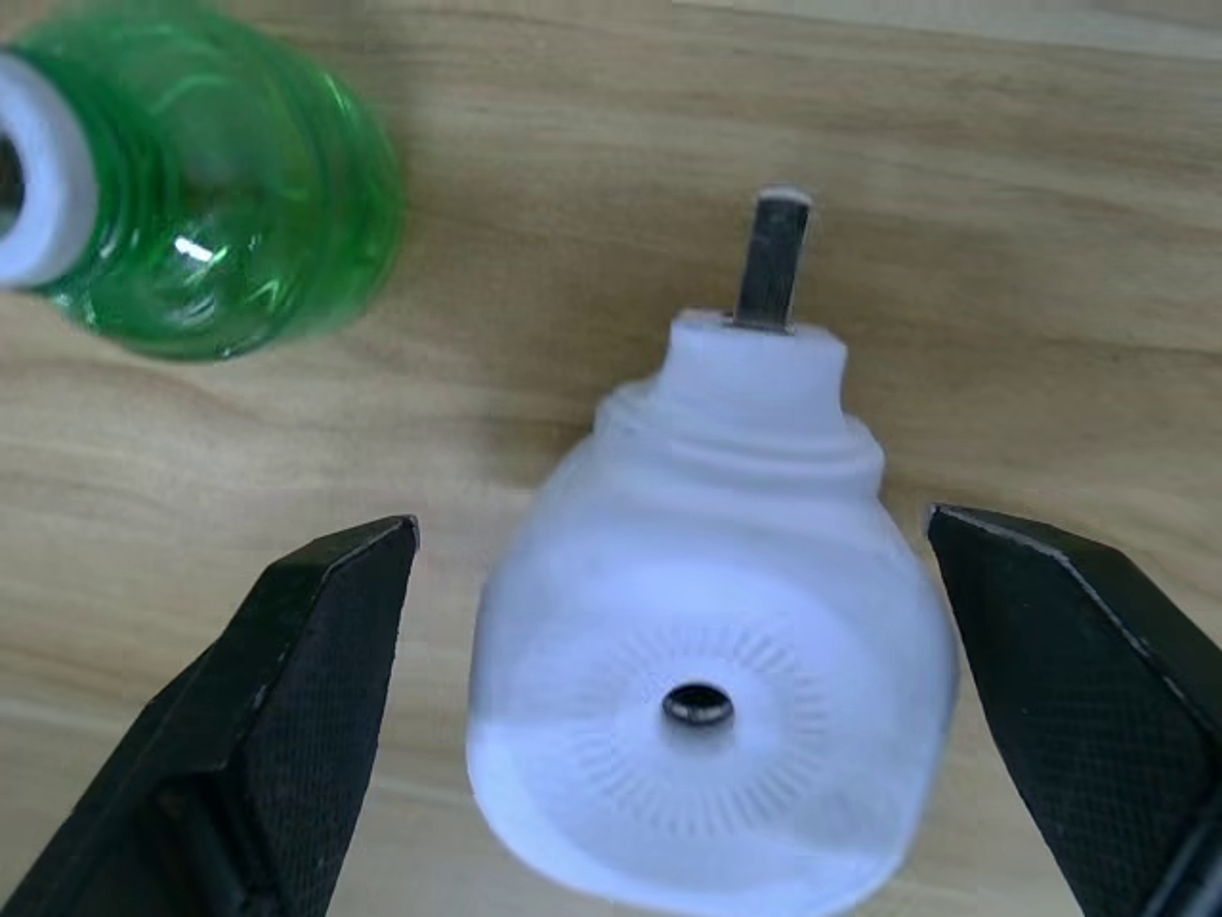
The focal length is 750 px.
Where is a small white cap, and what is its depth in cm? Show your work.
Position in the image: (48, 234)
Edges: (49, 81), (49, 281)
Apparent size = 281 - 81 = 200 px
Actual size ≈ 1.7 cm
Distance = focal length · actual size / apparent size = 750 · 1.7 / 200 = 6.4 cm
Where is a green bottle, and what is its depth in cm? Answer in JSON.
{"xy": [201, 191], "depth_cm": 7.4}
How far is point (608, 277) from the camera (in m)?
0.105
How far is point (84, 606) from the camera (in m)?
0.133
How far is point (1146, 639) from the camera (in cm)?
6.4
